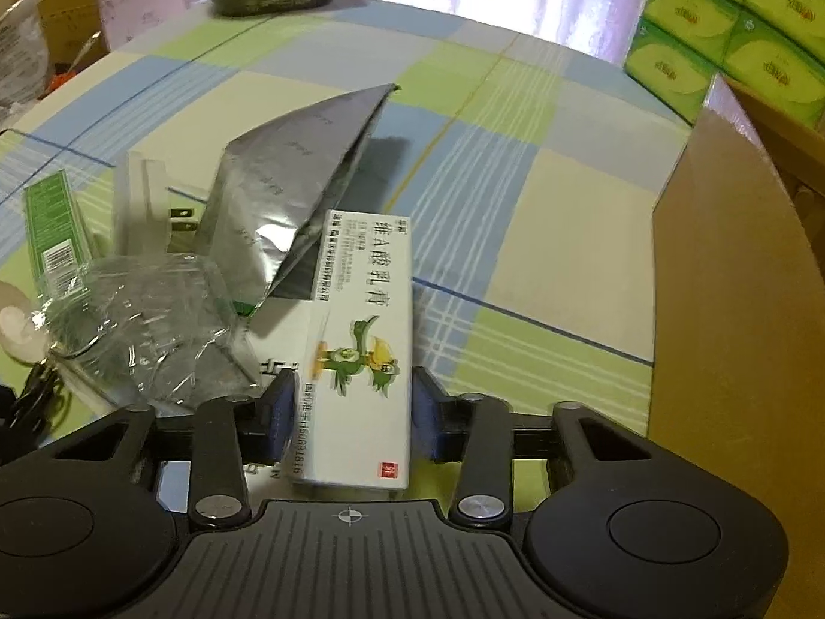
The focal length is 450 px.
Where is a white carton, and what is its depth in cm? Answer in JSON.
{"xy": [351, 438], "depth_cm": 12.5}
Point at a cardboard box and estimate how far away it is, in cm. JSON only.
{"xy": [688, 10], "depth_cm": 33.2}
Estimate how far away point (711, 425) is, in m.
0.124
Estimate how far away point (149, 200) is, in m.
0.206
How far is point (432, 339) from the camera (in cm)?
22.4
